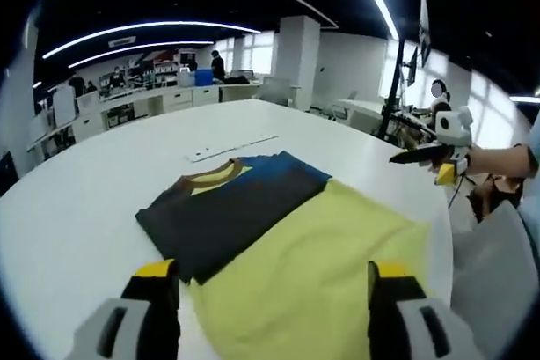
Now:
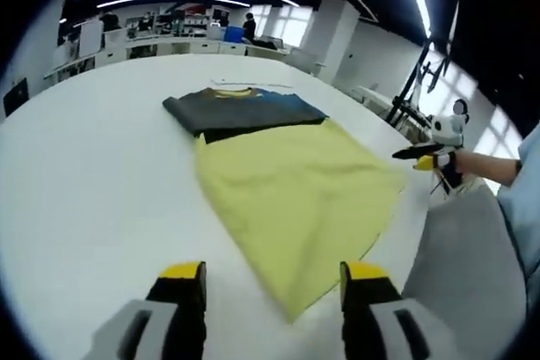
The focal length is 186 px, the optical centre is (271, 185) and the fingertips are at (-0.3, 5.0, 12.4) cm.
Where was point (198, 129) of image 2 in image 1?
[188, 275]
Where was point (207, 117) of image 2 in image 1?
[195, 243]
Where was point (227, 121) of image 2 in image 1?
[219, 240]
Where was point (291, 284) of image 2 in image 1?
out of view
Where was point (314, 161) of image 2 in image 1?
[333, 263]
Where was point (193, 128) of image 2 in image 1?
[182, 274]
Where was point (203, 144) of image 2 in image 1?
[197, 288]
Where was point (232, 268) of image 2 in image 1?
out of view
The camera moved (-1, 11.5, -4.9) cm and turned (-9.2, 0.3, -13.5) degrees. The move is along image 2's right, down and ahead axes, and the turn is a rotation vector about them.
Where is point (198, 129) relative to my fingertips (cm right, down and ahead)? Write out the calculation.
In image 1: (188, 275)
Lens distortion: too large to triangulate
Estimated depth ≈ 23.0 cm
Right of the camera ≈ -9.9 cm
Down from the camera ≈ -7.6 cm
From the fingertips = (right, down, depth) − fingertips = (-9.9, -7.6, 23.0) − (-0.3, 5.0, 12.4) = (-9.6, -12.6, 10.6) cm
Between the fingers? no
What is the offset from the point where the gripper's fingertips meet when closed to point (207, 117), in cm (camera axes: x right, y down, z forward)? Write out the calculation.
In image 1: (195, 243)
Lens distortion: too large to triangulate
Estimated depth ≈ 26.2 cm
Right of the camera ≈ -9.8 cm
Down from the camera ≈ -10.5 cm
From the fingertips = (right, down, depth) − fingertips = (-9.8, -10.5, 26.2) − (-0.3, 5.0, 12.4) = (-9.5, -15.5, 13.8) cm
Between the fingers? no
